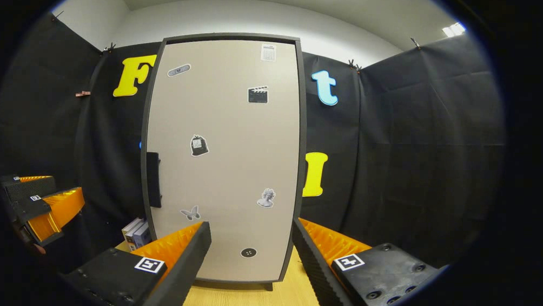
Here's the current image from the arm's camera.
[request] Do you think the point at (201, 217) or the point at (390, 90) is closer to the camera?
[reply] The point at (201, 217).
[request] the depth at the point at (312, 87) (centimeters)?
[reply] 84.7 centimetres.
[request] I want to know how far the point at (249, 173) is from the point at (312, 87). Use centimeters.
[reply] 73.3 centimetres.
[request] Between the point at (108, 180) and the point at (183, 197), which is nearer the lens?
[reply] The point at (183, 197).
